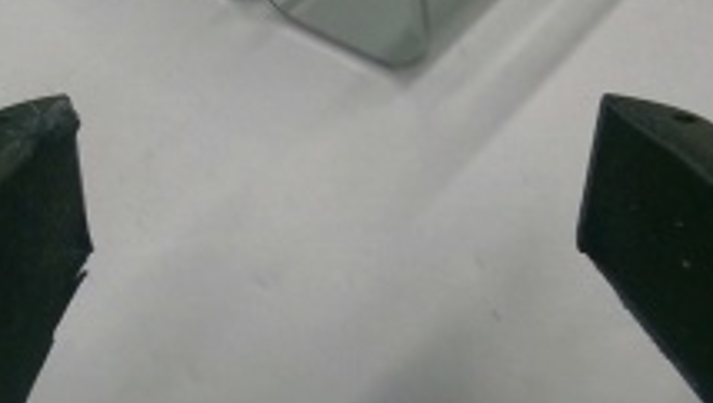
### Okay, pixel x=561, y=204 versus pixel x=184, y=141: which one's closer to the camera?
pixel x=561, y=204

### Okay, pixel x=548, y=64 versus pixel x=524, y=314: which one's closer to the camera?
pixel x=524, y=314

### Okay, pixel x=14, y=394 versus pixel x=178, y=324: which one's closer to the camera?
pixel x=14, y=394

